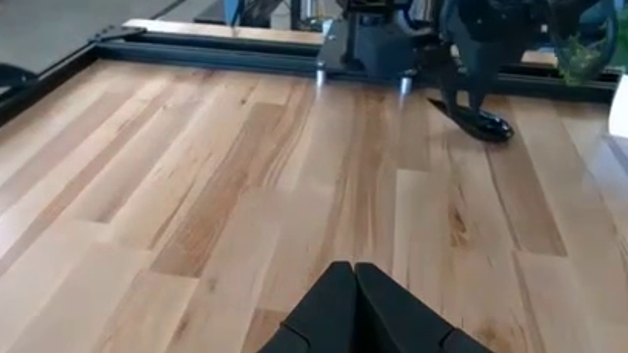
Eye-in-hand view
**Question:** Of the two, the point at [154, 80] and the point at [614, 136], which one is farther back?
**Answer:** the point at [154, 80]

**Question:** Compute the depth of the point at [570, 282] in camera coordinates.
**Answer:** 0.354 meters

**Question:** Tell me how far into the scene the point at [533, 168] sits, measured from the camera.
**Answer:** 0.488 meters

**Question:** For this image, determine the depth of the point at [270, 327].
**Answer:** 0.312 meters

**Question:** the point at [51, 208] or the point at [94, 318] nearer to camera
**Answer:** the point at [94, 318]

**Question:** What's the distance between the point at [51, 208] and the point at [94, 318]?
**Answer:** 0.138 meters

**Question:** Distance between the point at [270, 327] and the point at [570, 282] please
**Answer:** 0.218 meters

